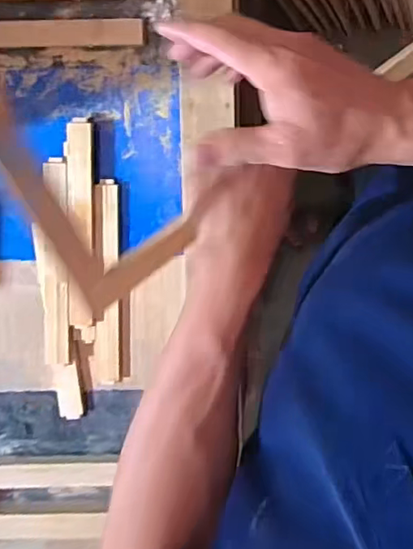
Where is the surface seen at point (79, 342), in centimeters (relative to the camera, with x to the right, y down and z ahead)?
(-14.9, 7.1, 73.3)

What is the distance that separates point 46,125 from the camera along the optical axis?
2.210 feet

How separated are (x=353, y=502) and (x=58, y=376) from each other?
1.738ft

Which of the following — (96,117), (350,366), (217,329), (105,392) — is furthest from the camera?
(105,392)

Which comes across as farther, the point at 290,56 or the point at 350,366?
the point at 350,366

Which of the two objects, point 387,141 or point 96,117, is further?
point 96,117

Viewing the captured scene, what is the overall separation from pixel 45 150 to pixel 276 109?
17.73 inches

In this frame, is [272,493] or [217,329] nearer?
[272,493]

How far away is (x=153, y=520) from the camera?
1.370 ft

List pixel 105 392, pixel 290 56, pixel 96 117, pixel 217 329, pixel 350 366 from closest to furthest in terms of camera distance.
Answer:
pixel 290 56 → pixel 350 366 → pixel 217 329 → pixel 96 117 → pixel 105 392

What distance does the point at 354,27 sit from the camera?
0.705m

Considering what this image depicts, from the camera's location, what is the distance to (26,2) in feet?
2.087

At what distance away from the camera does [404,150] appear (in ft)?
1.003

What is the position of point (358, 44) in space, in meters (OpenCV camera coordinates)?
(0.216, -0.329, 0.710)

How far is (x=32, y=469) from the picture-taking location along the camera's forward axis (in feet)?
2.605

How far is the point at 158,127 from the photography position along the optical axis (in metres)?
0.657

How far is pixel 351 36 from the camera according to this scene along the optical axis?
708 mm

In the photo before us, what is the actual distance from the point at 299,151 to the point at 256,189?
14.1cm

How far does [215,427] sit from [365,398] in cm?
14.5

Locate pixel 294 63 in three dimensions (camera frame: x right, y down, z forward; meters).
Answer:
(0.049, -0.118, 0.283)

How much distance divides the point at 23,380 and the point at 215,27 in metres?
0.596

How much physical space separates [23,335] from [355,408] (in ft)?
1.808

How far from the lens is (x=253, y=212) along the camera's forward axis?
438mm
